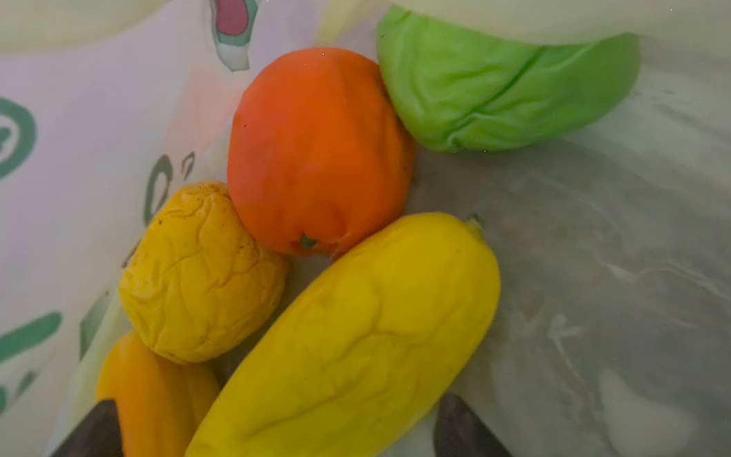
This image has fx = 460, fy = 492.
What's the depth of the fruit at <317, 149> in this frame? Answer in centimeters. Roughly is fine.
around 15 centimeters
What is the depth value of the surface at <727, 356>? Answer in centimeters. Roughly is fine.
around 14 centimeters
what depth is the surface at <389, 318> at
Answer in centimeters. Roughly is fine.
around 14 centimeters
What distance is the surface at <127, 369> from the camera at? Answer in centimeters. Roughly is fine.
around 19 centimeters
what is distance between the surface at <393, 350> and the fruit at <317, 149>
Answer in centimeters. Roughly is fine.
around 6 centimeters
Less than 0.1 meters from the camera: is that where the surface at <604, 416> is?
no
